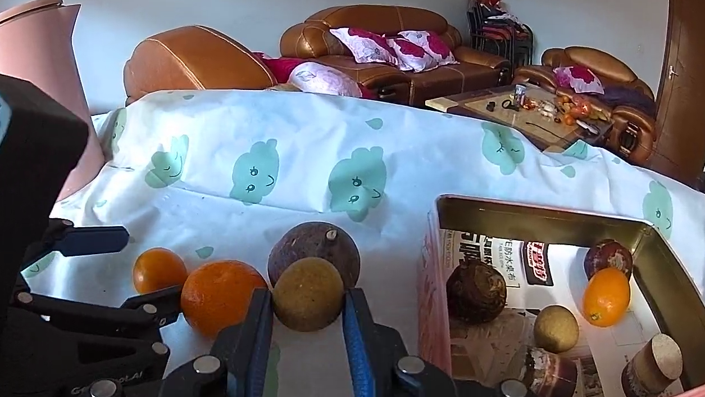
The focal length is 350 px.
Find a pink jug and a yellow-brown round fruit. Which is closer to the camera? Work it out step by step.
Pink jug: pixel (33, 39), depth ≈ 22.7 cm
Yellow-brown round fruit: pixel (308, 293), depth ≈ 11.2 cm
Depths: 11.2 < 22.7
Closer: yellow-brown round fruit
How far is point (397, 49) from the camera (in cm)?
232.1
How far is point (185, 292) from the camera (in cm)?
17.1
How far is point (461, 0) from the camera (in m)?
3.343
